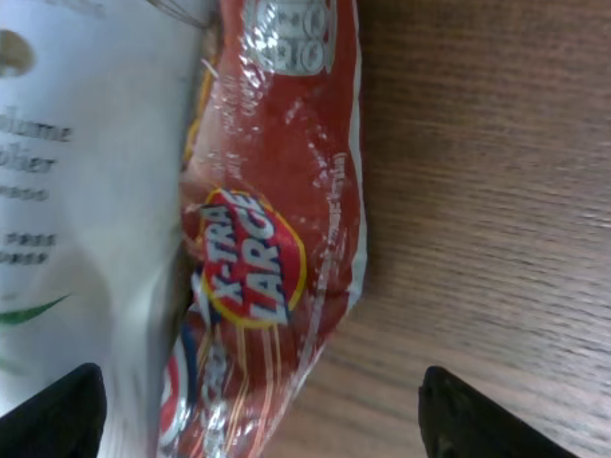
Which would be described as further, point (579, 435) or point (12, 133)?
point (579, 435)

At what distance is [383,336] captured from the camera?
12.3 cm

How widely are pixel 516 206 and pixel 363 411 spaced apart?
0.073m

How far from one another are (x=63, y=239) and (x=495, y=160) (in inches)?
3.66

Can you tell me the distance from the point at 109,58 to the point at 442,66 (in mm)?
68

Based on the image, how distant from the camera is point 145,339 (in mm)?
98

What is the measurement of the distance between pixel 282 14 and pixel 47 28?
1.56 inches

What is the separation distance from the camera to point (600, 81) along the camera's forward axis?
3.63 inches

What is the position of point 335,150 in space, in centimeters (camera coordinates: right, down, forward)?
(0.5, -1.4, 7.6)

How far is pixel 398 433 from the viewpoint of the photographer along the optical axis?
133 millimetres

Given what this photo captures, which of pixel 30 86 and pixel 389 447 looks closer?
pixel 30 86

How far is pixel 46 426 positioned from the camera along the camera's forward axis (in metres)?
0.067

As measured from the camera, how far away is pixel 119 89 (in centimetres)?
7.6

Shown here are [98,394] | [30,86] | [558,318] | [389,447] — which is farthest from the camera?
[389,447]

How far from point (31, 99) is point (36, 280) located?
0.110 ft

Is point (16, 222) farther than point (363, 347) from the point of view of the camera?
No

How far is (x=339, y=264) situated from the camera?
0.089 meters

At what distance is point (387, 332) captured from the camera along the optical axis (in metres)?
0.122

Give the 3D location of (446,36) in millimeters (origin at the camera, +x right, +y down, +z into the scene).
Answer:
(29, -40, 94)

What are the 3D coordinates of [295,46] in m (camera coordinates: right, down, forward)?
(-0.002, -0.027, 0.064)

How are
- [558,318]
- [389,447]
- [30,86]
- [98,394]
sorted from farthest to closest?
[389,447]
[558,318]
[98,394]
[30,86]

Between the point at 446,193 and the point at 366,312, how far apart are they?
39 millimetres

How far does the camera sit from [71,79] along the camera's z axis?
0.071 meters
